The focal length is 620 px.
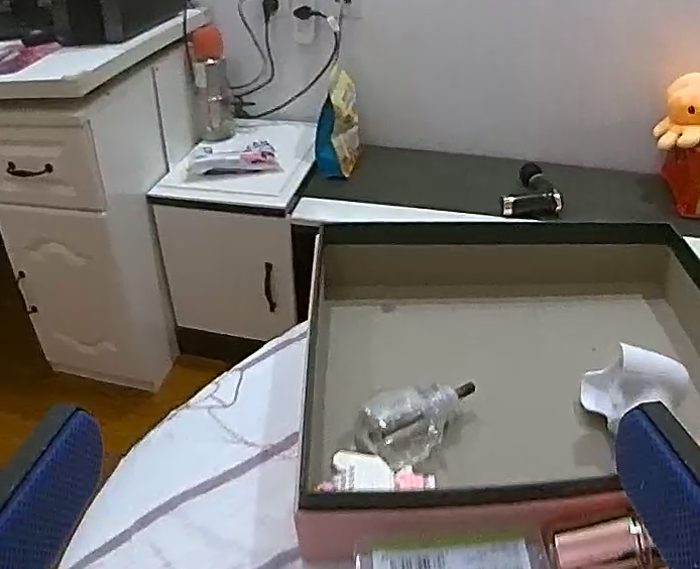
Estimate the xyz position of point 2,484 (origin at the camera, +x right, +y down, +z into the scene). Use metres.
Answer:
(-0.052, 0.031, 0.080)

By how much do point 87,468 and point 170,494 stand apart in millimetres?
243

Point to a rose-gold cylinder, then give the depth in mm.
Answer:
[601,564], 243 mm

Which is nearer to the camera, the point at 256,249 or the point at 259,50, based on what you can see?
the point at 256,249

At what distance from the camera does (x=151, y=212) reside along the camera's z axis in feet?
4.047

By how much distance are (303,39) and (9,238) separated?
785mm

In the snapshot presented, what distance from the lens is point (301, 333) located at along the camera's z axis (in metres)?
0.441

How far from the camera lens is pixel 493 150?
1415 mm

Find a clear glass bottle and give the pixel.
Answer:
[410,418]

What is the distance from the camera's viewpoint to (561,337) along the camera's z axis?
427mm

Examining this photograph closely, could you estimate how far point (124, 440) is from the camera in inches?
48.79

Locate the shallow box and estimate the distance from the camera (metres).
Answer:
[470, 498], 0.265 metres

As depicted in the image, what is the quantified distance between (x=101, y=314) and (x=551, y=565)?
115.7 centimetres

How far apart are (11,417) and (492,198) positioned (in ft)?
3.865

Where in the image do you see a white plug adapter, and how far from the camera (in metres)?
[636, 377], 0.324 metres

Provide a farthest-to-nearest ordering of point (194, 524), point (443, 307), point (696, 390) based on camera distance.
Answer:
point (443, 307) → point (696, 390) → point (194, 524)

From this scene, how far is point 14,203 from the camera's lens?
3.587 feet

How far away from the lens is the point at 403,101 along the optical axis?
1.390 meters

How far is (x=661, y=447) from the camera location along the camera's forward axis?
0.092 metres

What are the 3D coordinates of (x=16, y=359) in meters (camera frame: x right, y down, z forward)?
(-0.844, 0.206, 1.414)

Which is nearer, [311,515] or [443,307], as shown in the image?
[311,515]
